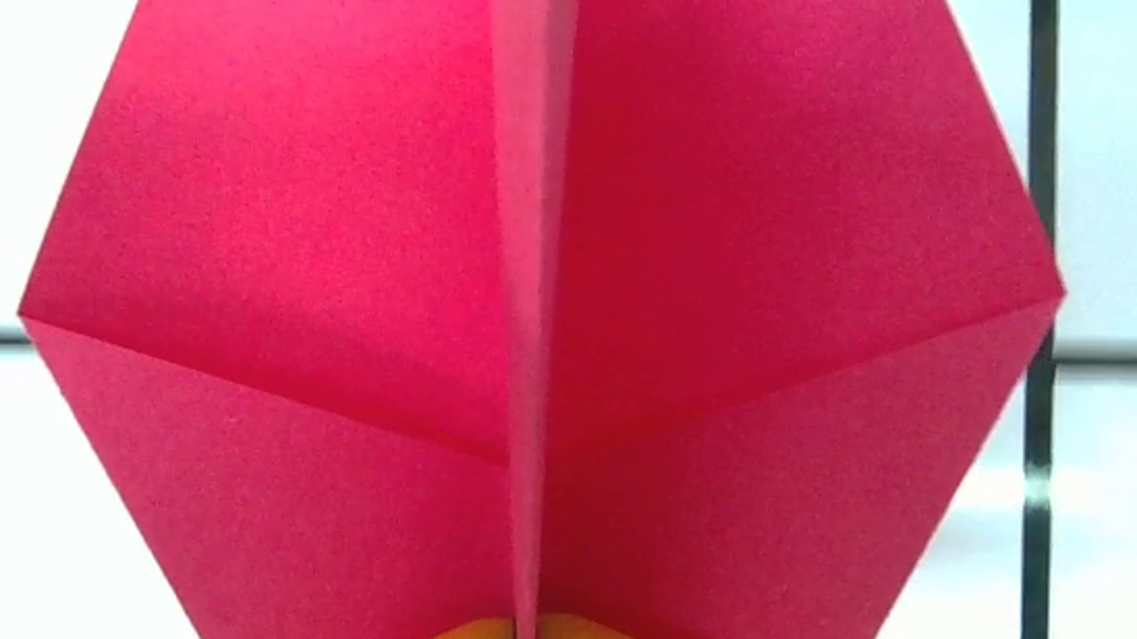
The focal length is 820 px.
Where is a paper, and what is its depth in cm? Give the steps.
Location: (704, 399)
Opposite edges: (30, 285), (1059, 285)
Size in the image = 1059 − 30 = 1029 px
Physical size ≈ 10.7 cm
Depth = focal length × physical size / size in the image = 820 × 10.7 / 1029 = 8.5 cm
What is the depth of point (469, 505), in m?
0.084
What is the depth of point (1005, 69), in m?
0.122
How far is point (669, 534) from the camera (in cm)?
8.5
